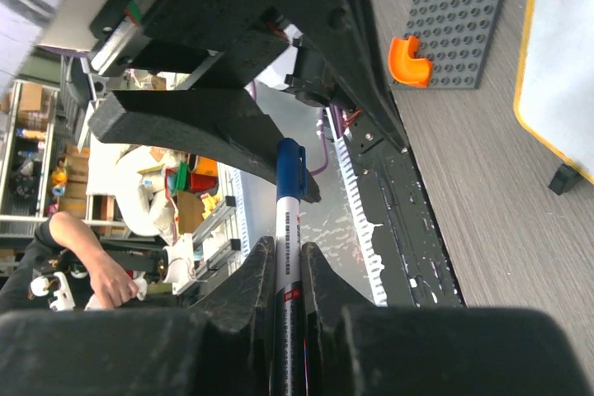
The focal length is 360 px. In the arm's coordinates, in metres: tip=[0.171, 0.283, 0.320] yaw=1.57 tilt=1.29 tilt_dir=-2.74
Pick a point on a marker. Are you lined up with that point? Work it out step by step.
Marker: at (285, 220)
Going straight down, the gripper lands at: (557, 263)
Gap right in the image ≈ 0.003 m
Gap up in the image ≈ 0.010 m
Image right, in the arm's axes = (cos(yaw), sin(yaw)) = (cos(1.57), sin(1.57)) = (0.001, 1.000)
Image up, in the arm's axes = (-sin(yaw), cos(yaw)) = (-1.000, 0.001)
Move = gap right · image right + gap up · image up = 0.003 · (0.001, 1.000) + 0.010 · (-1.000, 0.001) = (-0.010, 0.003) m
Goal = tip + move = (0.171, 0.283) + (-0.010, 0.003) = (0.161, 0.286) m
Length of the move = √((-0.010)² + 0.003²) = 0.010 m
Lined up (within 0.02 m)? 0.010 < 0.02, so yes
